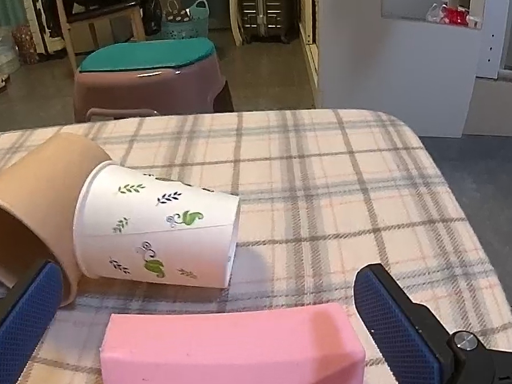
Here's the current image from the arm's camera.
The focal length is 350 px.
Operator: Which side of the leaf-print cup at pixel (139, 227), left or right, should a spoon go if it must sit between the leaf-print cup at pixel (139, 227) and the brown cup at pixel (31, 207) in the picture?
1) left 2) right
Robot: 1) left
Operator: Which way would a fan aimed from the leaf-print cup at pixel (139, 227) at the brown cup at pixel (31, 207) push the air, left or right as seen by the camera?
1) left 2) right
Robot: 1) left
